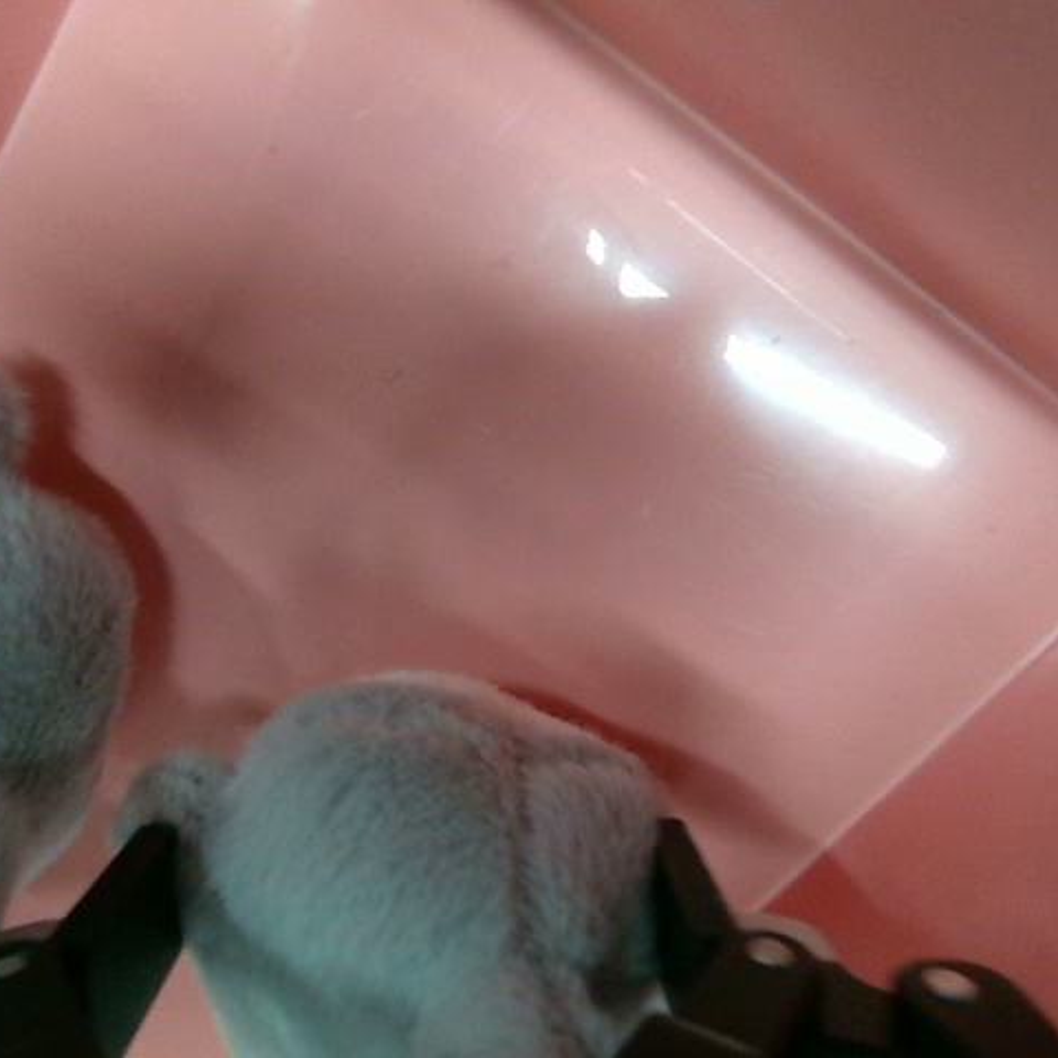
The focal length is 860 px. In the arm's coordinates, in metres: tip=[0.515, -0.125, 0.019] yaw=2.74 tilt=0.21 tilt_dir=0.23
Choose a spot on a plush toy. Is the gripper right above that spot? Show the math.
Plush toy: pixel (415, 865)
Where the gripper would land: (412, 842)
Offset right in the image ≈ 0.011 m
Offset up in the image ≈ 0.025 m (as if seen from straight overhead; perspective puts the point's pixel below the landing spot)
Image right, in the arm's axes = (cos(yaw), sin(yaw)) = (cos(2.74), sin(2.74)) = (-0.920, 0.391)
Image up, in the arm's axes = (-sin(yaw), cos(yaw)) = (-0.391, -0.920)
Move = offset right × image right + offset up × image up = 0.011 × (-0.920, 0.391) + 0.025 × (-0.391, -0.920) = (-0.020, -0.019) m
Goal = tip + move = (0.515, -0.125) + (-0.020, -0.019) = (0.495, -0.144) m
Distance to move = √((-0.020)² + (-0.019)²) = 0.028 m
Lined up (within 0.02 m)? 0.028 ≥ 0.02, so no
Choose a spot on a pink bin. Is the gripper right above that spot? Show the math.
Pink bin: pixel (675, 369)
Where the gripper would land: (412, 842)
Offset right in the image ≈ 0.047 m
Offset up in the image ≈ 0.088 m
Image right, in the arm's axes = (cos(yaw), sin(yaw)) = (cos(2.74), sin(2.74)) = (-0.920, 0.391)
Image up, in the arm's axes = (-sin(yaw), cos(yaw)) = (-0.391, -0.920)
Move = offset right × image right + offset up × image up = 0.047 × (-0.920, 0.391) + 0.088 × (-0.391, -0.920) = (-0.078, -0.063) m
Goal = tip + move = (0.515, -0.125) + (-0.078, -0.063) = (0.437, -0.188) m
Distance to move = √((-0.078)² + (-0.063)²) = 0.100 m
Lined up (within 0.02 m)? 0.100 ≥ 0.02, so no
